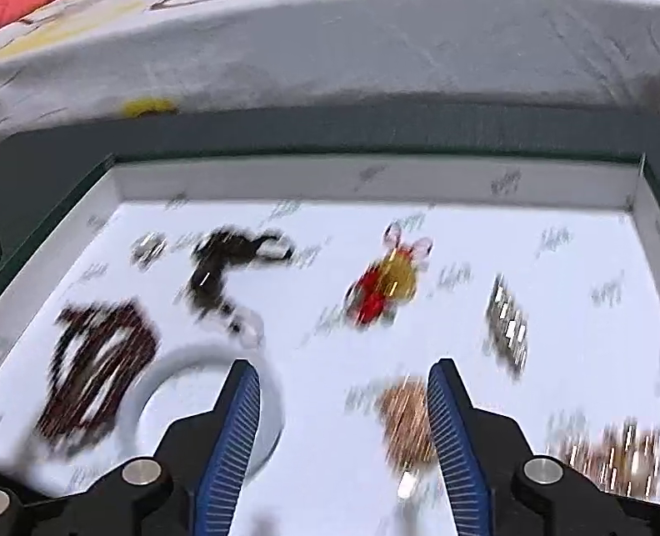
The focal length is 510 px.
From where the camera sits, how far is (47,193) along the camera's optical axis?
0.396m

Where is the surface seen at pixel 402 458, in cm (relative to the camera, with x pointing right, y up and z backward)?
(2.5, -6.8, -17.3)

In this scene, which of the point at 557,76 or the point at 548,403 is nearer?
the point at 548,403

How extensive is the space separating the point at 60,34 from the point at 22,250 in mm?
521

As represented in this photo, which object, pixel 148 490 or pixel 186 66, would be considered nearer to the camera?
pixel 148 490

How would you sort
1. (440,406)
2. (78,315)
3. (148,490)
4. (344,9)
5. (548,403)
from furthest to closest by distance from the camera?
(344,9), (78,315), (548,403), (440,406), (148,490)

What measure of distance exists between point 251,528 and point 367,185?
0.189m

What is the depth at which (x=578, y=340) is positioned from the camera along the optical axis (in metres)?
0.197

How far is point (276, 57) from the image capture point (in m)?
0.475

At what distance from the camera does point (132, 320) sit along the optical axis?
238 mm

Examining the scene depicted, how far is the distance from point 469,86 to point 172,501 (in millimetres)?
439

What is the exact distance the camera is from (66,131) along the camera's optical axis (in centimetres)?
53.3

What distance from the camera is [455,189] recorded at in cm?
27.1

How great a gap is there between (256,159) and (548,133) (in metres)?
0.230

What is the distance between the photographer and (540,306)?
0.705 feet

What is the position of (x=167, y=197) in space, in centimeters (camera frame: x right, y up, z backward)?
(-10.6, 4.5, -32.1)

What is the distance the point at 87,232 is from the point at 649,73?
479 millimetres

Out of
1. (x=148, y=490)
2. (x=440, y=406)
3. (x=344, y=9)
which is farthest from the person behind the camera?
(x=344, y=9)

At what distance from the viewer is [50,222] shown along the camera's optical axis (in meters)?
0.274

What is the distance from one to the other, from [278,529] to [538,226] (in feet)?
0.632

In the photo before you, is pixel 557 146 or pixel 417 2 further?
pixel 417 2

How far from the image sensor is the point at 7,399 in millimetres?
214

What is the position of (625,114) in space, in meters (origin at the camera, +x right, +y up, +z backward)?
(0.258, 0.132, -0.381)
